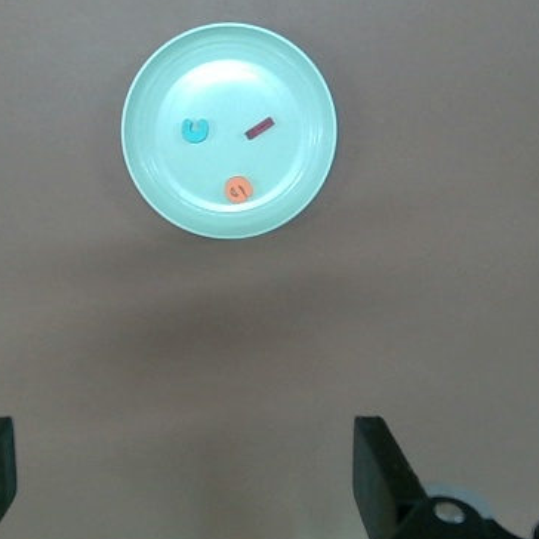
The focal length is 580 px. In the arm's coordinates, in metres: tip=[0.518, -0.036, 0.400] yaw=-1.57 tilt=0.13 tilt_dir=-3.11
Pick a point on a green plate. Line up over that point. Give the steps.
Green plate: at (188, 74)
Going straight down, the gripper lands at: (209, 186)
Offset right in the picture ≈ -0.018 m
Offset up in the picture ≈ 0.106 m
Picture right, in the arm's axes = (cos(yaw), sin(yaw)) = (cos(-1.57), sin(-1.57)) = (0.001, -1.000)
Picture up, in the arm's axes = (-sin(yaw), cos(yaw)) = (1.000, 0.001)
Move = offset right * picture right + offset up * picture up = -0.018 * (0.001, -1.000) + 0.106 * (1.000, 0.001) = (0.106, 0.018) m
Goal = tip + move = (0.518, -0.036) + (0.106, 0.018) = (0.624, -0.018) m
Distance to move = sqrt(0.106^2 + 0.018^2) = 0.108 m
Lined up before the move (within 0.02 m)? 0.108 >= 0.02, so no
